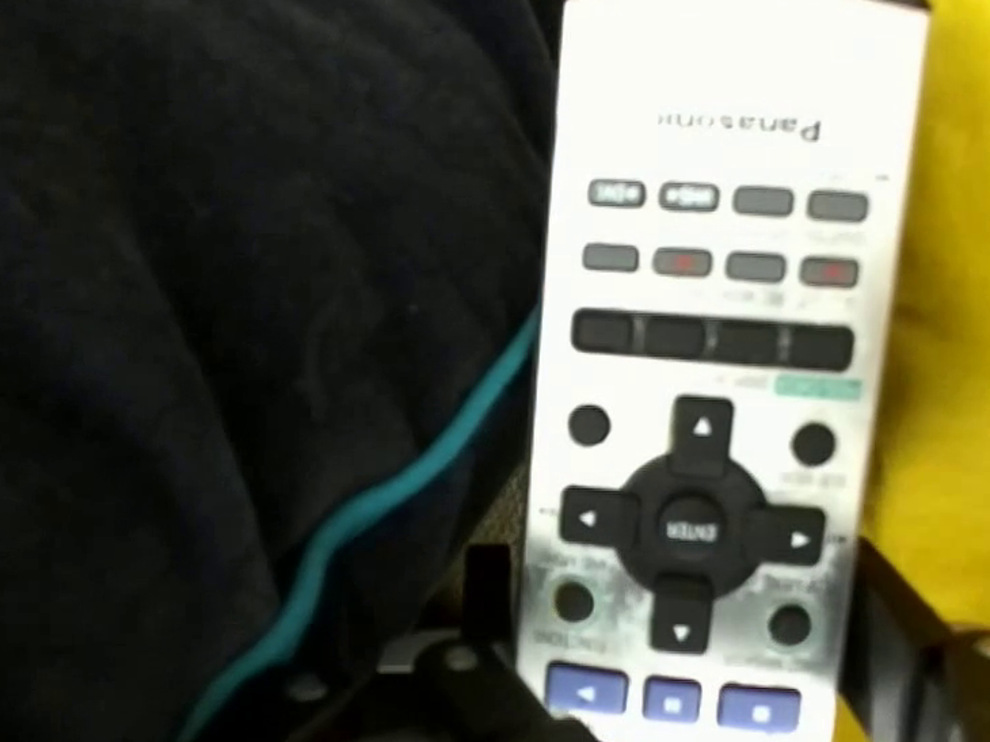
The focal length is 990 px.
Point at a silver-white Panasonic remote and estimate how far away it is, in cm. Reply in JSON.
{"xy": [739, 83], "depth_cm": 13.5}
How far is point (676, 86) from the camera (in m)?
0.136
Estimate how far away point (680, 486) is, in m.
0.146
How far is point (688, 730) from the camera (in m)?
0.154
